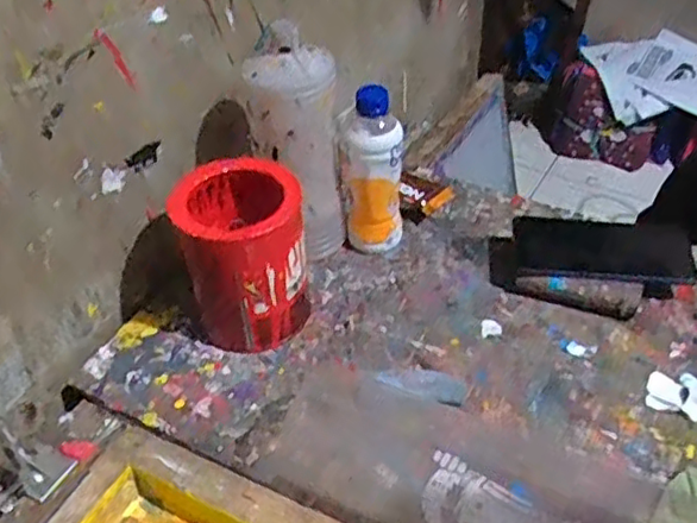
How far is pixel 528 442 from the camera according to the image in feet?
1.850

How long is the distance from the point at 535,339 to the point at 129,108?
0.411 meters

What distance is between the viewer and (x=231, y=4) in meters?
0.672

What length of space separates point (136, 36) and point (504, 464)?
45.4 centimetres

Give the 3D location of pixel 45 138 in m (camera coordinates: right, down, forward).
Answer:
(-0.230, -0.094, 0.545)

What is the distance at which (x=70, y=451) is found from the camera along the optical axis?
0.529 meters

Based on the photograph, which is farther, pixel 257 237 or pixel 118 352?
pixel 118 352

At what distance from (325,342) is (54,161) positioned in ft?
0.909

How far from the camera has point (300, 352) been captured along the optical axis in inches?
25.59

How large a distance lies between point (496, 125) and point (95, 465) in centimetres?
93.9

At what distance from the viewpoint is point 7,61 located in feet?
1.629

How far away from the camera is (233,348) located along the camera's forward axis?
64.8cm

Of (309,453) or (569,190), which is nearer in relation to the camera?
(309,453)

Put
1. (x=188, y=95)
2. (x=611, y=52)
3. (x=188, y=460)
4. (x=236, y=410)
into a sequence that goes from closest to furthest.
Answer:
(x=188, y=460)
(x=236, y=410)
(x=188, y=95)
(x=611, y=52)

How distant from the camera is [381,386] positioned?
1.992 feet

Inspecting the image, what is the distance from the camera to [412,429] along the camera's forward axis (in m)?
0.577

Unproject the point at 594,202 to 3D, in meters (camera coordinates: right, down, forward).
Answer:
(0.687, -0.165, 2.003)

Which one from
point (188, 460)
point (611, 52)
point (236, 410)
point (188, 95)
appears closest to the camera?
point (188, 460)

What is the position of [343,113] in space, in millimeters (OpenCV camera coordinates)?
(-5, -136, 656)

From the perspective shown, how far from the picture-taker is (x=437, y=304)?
2.252 ft

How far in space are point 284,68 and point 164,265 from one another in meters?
0.238

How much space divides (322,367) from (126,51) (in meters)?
0.314

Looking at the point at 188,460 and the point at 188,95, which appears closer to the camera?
the point at 188,460
